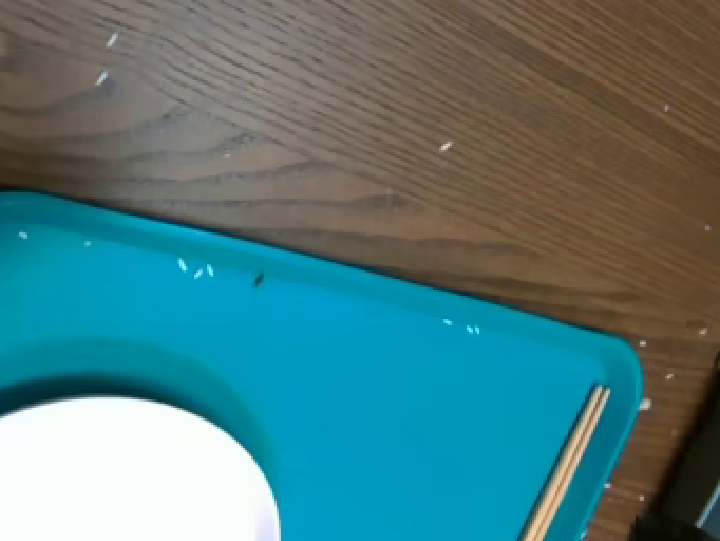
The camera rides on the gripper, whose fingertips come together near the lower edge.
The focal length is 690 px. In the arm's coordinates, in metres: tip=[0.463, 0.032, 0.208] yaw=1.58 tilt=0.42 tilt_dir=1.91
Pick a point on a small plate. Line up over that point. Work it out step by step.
Small plate: at (112, 493)
Going straight down, the gripper lands at: (99, 228)
Error right in the image ≈ -0.004 m
Error up in the image ≈ -0.120 m
Image right, in the arm's axes = (cos(yaw), sin(yaw)) = (cos(1.58), sin(1.58)) = (-0.009, 1.000)
Image up, in the arm's axes = (-sin(yaw), cos(yaw)) = (-1.000, -0.009)
Move = error right * image right + error up * image up = -0.004 * (-0.009, 1.000) + (-0.120) * (-1.000, -0.009) = (0.120, -0.003) m
New position = tip + move = (0.463, 0.032) + (0.120, -0.003) = (0.583, 0.029) m
Distance to move = sqrt(0.120^2 + (-0.003)^2) = 0.120 m
Lined up before the move (within 0.02 m)? 0.120 >= 0.02, so no
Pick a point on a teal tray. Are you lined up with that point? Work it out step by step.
Teal tray: at (398, 389)
Going straight down, the gripper lands at: (99, 228)
Error right in the image ≈ 0.146 m
Error up in the image ≈ -0.100 m
Image right, in the arm's axes = (cos(yaw), sin(yaw)) = (cos(1.58), sin(1.58)) = (-0.009, 1.000)
Image up, in the arm's axes = (-sin(yaw), cos(yaw)) = (-1.000, -0.009)
Move = error right * image right + error up * image up = 0.146 * (-0.009, 1.000) + (-0.100) * (-1.000, -0.009) = (0.099, 0.147) m
New position = tip + move = (0.463, 0.032) + (0.099, 0.147) = (0.562, 0.179) m
Distance to move = sqrt(0.099^2 + 0.147^2) = 0.177 m
Lined up (within 0.02 m)? 0.177 >= 0.02, so no
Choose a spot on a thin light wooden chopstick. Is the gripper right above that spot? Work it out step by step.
Thin light wooden chopstick: at (547, 504)
Going straight down, the gripper lands at: (99, 228)
Error right in the image ≈ 0.260 m
Error up in the image ≈ -0.201 m
Image right, in the arm's axes = (cos(yaw), sin(yaw)) = (cos(1.58), sin(1.58)) = (-0.009, 1.000)
Image up, in the arm's axes = (-sin(yaw), cos(yaw)) = (-1.000, -0.009)
Move = error right * image right + error up * image up = 0.260 * (-0.009, 1.000) + (-0.201) * (-1.000, -0.009) = (0.199, 0.262) m
New position = tip + move = (0.463, 0.032) + (0.199, 0.262) = (0.662, 0.294) m
Distance to move = sqrt(0.199^2 + 0.262^2) = 0.329 m
Lined up (within 0.02 m)? 0.329 >= 0.02, so no
